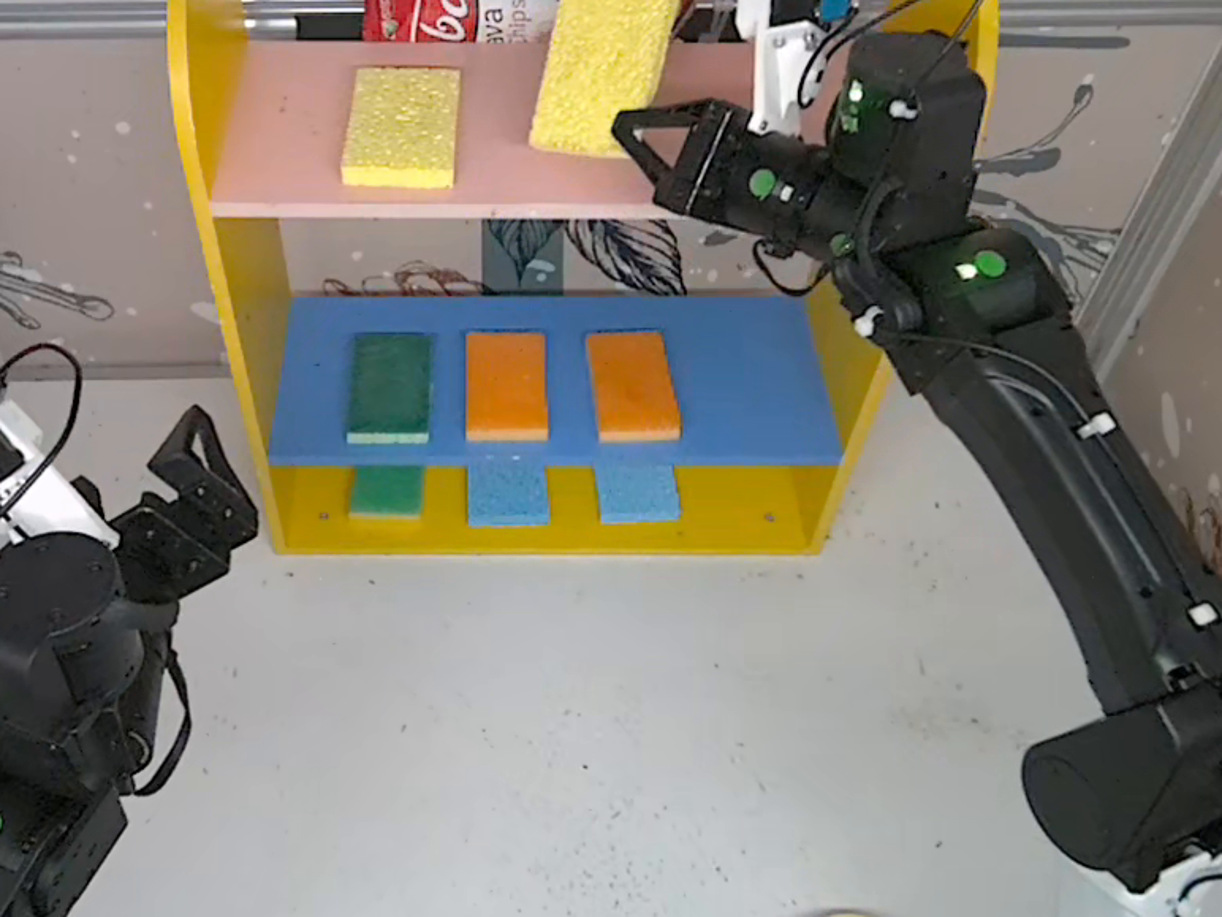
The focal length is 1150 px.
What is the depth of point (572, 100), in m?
0.741
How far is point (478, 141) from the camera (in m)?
0.812
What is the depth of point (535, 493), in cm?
109.1
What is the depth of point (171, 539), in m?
0.592
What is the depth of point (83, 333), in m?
1.225
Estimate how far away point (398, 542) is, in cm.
107.3
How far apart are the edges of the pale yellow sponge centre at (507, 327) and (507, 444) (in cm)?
12.3
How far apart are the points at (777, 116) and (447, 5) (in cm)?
32.0
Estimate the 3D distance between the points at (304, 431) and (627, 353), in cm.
29.7
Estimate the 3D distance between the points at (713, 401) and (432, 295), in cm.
36.2
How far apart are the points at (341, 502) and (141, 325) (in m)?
0.320
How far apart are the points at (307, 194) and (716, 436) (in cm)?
40.8
